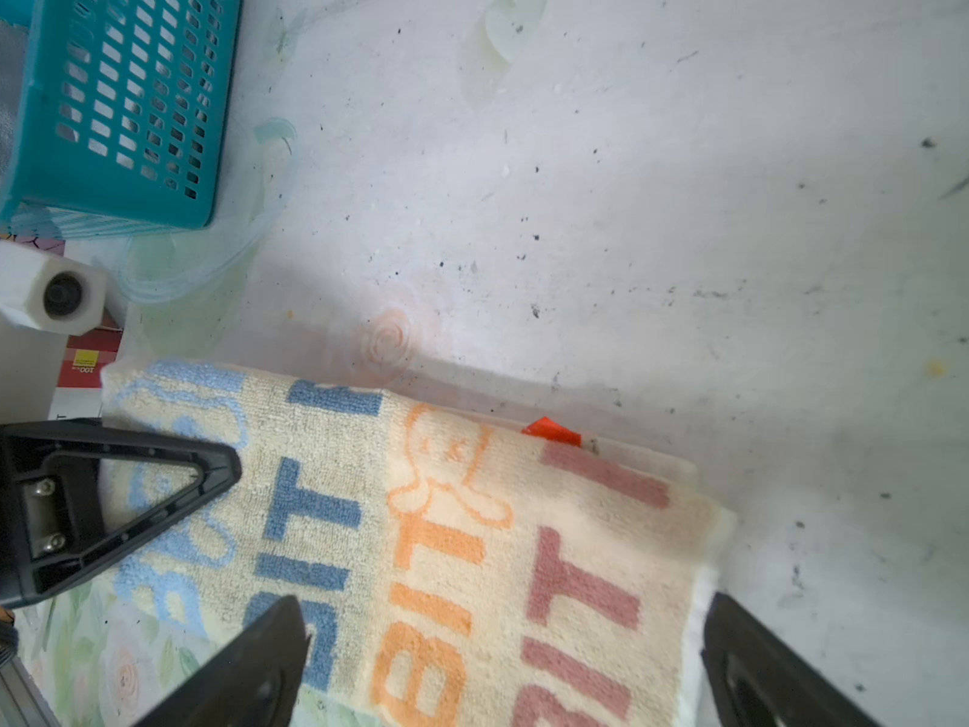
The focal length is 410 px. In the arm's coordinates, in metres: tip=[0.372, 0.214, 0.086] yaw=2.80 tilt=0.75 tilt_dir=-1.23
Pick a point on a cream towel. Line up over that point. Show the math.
Cream towel: at (500, 574)
Spot straight below the gripper: (577, 554)
Error right in the image ~ -0.029 m
Error up in the image ~ -0.010 m
Image right, in the arm's axes = (cos(yaw), sin(yaw)) = (cos(2.80), sin(2.80)) = (-0.942, 0.335)
Image up, in the arm's axes = (-sin(yaw), cos(yaw)) = (-0.335, -0.942)
Move = error right * image right + error up * image up = -0.029 * (-0.942, 0.335) + (-0.010) * (-0.335, -0.942) = (0.031, 0.000) m
Target = tip + move = (0.372, 0.214) + (0.031, 0.000) = (0.403, 0.214) m
Distance to move = sqrt(0.031**2 + 0.000**2) = 0.031 m
Lined up to begin with (within 0.02 m)? 0.031 >= 0.02, so no
